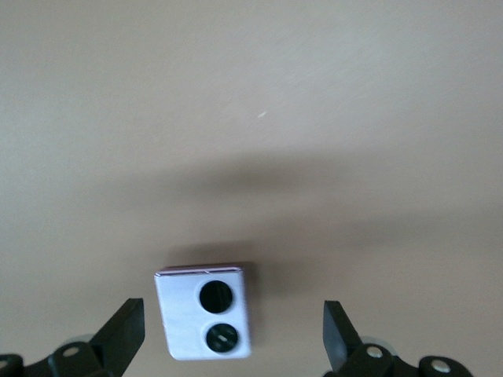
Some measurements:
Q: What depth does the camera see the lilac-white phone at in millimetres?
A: Approximately 261 mm
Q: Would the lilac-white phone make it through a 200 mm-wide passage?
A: Yep
